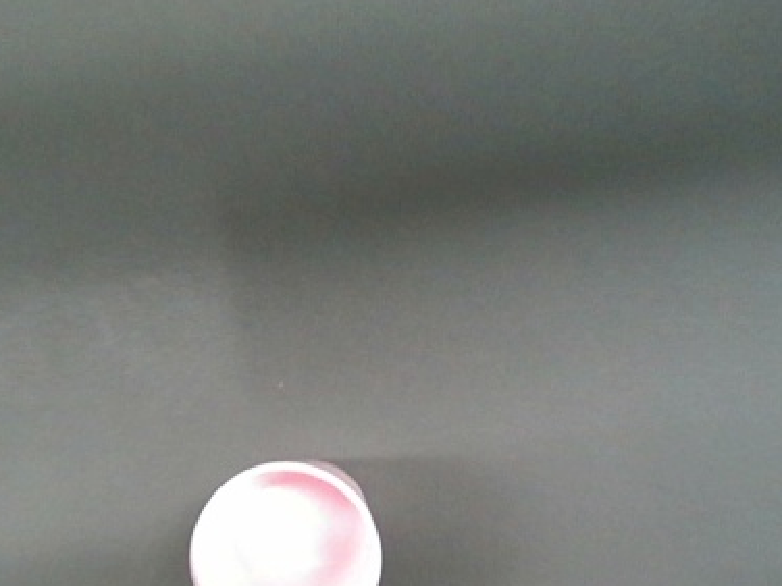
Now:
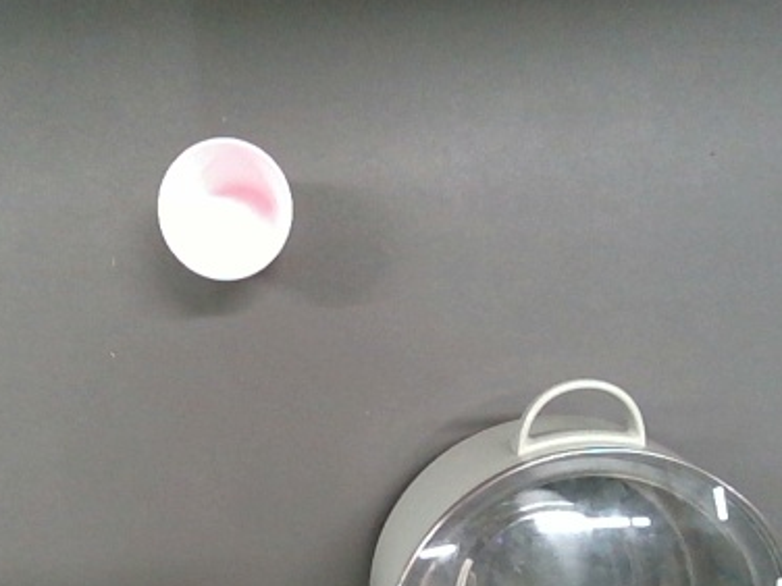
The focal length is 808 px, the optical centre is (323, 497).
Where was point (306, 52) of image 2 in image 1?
[383, 291]
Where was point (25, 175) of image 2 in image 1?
[33, 470]
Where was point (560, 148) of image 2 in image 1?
[749, 387]
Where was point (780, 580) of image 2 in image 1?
out of view
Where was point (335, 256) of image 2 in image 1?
[439, 548]
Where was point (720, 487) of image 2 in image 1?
out of view
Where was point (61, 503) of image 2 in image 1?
out of view
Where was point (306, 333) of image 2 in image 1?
out of view
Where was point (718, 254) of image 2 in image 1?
out of view
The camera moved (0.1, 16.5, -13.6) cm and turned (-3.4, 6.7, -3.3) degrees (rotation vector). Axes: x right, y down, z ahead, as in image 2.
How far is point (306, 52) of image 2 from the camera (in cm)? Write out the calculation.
In image 1: (383, 291)
Lens distortion: small
With the camera's turn undone = (383, 291) rotated by (3.4, -6.7, 3.3) degrees = (302, 241)
Shift in y = 241 - 52 = 189 px
Pixels from centre = 241 - 497 = -256 px
Depth = (focal length * move down - pixels from centre * move ahead) / shift = (808 * 16.5 - (-256) * (-13.6)) / 189 = (13332 - 3481.6) / 189 = 9850.4 / 189 = 52.1 cm
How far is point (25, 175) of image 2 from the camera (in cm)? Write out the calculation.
In image 1: (33, 470)
Lens distortion: small
With the camera's turn undone = (33, 470) rotated by (3.4, -6.7, 3.3) degrees = (-77, 399)
Shift in y = 399 - 175 = 224 px
Pixels from centre = 399 - 497 = -98 px
Depth = (focal length * move down - pixels from centre * move ahead) / shift = (808 * 16.5 - (-98) * (-13.6)) / 224 = (13332 - 1332.8) / 224 = 11999.2 / 224 = 53.6 cm
